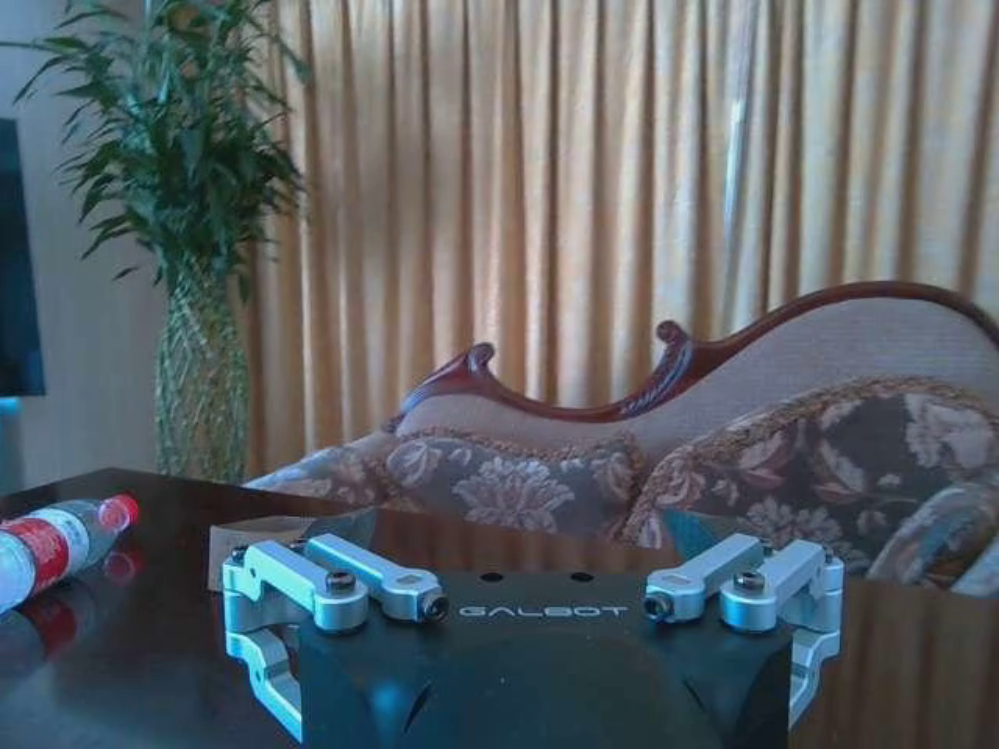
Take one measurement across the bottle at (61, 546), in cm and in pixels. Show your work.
Actual size: about 5.8 cm
Opposite edges: (42, 509), (75, 571)
Apparent size = sqrt((75 - 42)^2 + (571 - 509)^2) = 70 px
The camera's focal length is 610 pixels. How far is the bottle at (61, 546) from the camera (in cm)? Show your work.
Distance = focal length * actual size / apparent size = 610 * 5.8 / 70 = 50.5 cm
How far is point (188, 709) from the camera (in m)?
0.356
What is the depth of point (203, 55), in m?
2.028
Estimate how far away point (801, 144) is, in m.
1.985
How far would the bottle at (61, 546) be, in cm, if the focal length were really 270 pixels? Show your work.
Distance = focal length * actual size / apparent size = 270 * 5.8 / 70 = 22.4 cm
